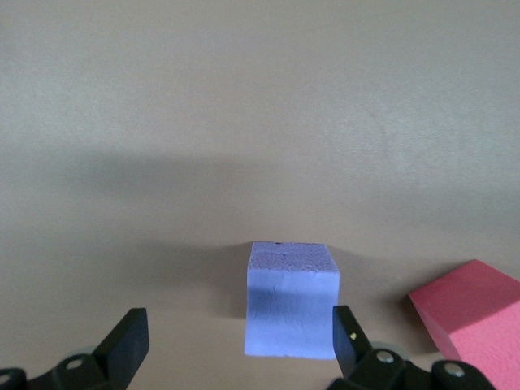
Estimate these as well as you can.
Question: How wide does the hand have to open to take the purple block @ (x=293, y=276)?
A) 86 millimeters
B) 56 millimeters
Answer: B) 56 millimeters

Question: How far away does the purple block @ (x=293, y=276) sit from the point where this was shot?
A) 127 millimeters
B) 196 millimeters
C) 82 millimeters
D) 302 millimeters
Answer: B) 196 millimeters

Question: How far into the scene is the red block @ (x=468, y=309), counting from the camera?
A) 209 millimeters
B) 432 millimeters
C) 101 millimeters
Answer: A) 209 millimeters

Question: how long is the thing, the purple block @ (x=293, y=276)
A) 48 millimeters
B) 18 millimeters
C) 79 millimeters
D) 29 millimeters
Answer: C) 79 millimeters

